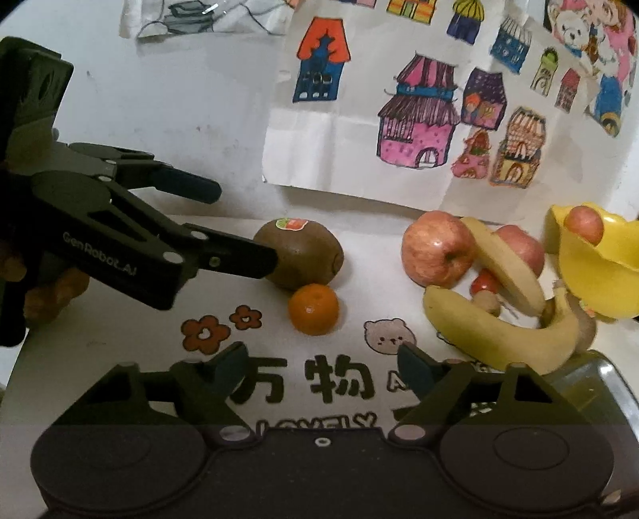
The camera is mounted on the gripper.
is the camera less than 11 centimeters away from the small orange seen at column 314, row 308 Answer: nope
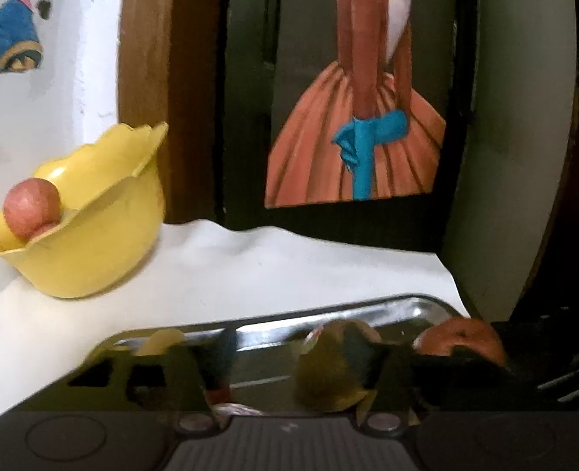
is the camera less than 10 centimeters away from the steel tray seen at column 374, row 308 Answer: nope
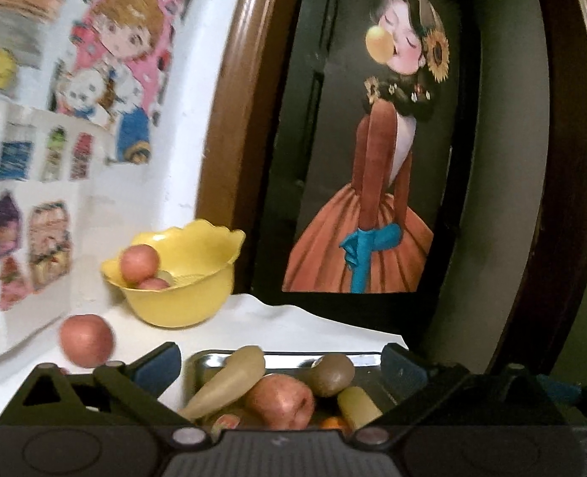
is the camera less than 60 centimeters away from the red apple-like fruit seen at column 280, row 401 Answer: yep
